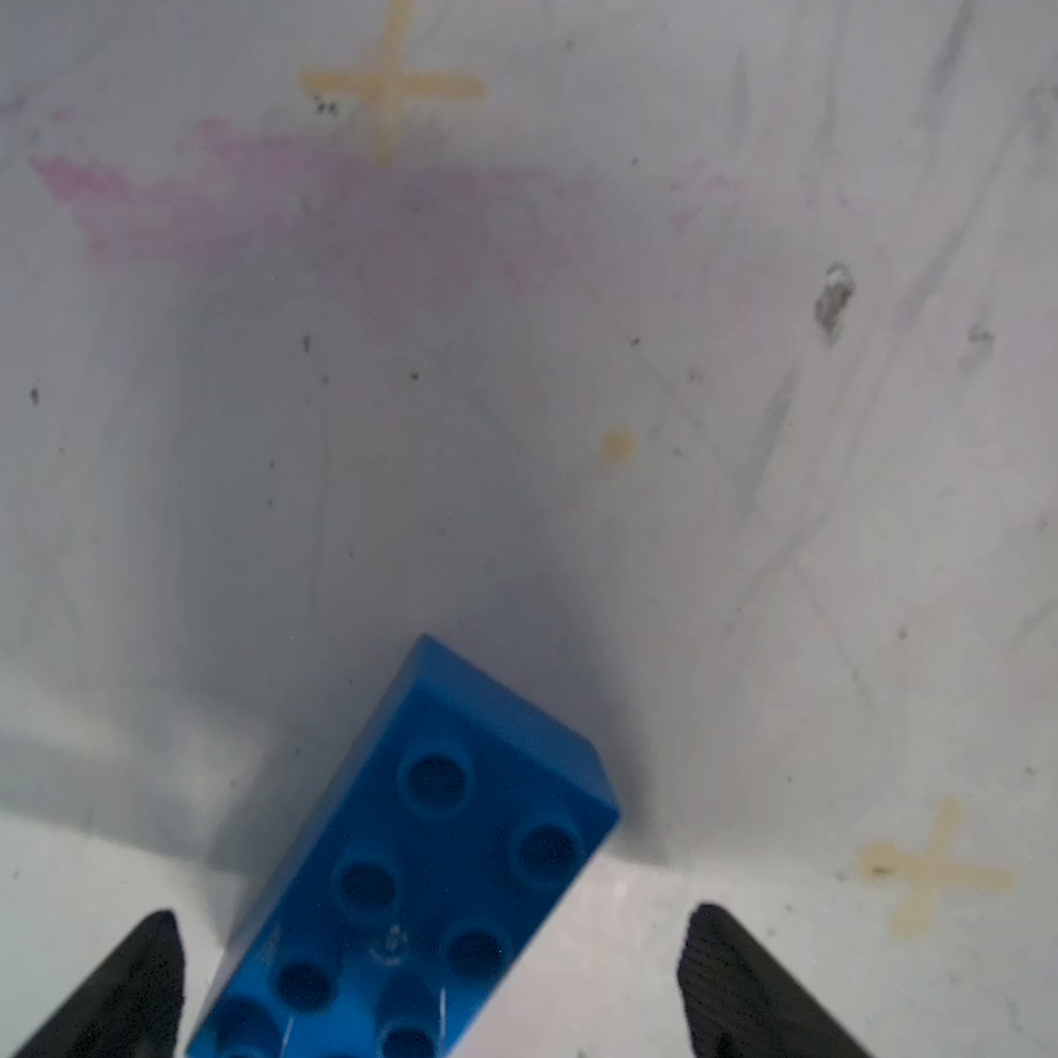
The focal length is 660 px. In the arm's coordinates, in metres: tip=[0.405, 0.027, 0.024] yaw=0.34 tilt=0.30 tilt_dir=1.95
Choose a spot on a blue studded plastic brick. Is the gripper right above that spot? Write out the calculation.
Blue studded plastic brick: pixel (408, 892)
Going straight down, the gripper lands at: (434, 917)
Offset right in the image ≈ -0.004 m
Offset up in the image ≈ 0.008 m
Image right, in the arm's axes = (cos(yaw), sin(yaw)) = (cos(0.34), sin(0.34)) = (0.943, 0.333)
Image up, in the arm's axes = (-sin(yaw), cos(yaw)) = (-0.333, 0.943)
Move = offset right × image right + offset up × image up = -0.004 × (0.943, 0.333) + 0.008 × (-0.333, 0.943) = (-0.006, 0.006) m
New position = tip + move = (0.405, 0.027) + (-0.006, 0.006) = (0.399, 0.033) m
Distance to move = √((-0.006)² + 0.006²) = 0.008 m
Lined up (within 0.02 m)? 0.008 < 0.02, so yes
